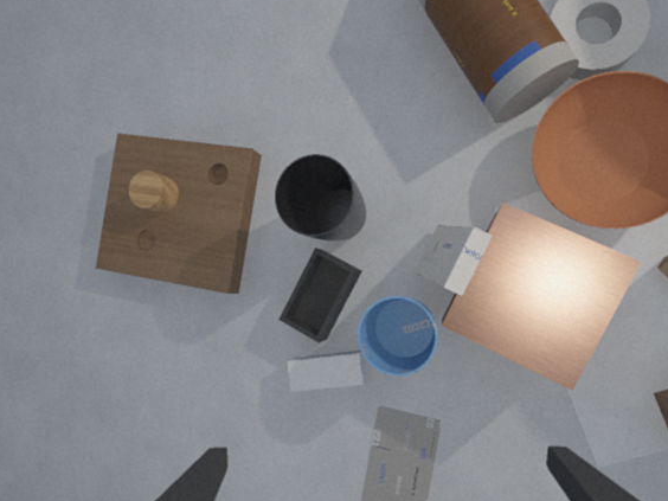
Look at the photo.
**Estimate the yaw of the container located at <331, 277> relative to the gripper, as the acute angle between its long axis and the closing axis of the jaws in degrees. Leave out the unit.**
62

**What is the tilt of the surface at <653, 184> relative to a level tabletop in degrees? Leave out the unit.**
39

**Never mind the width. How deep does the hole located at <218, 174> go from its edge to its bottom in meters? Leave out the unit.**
0.010

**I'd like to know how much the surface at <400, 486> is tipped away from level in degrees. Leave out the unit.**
0

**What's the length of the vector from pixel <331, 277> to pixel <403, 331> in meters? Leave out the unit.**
0.077

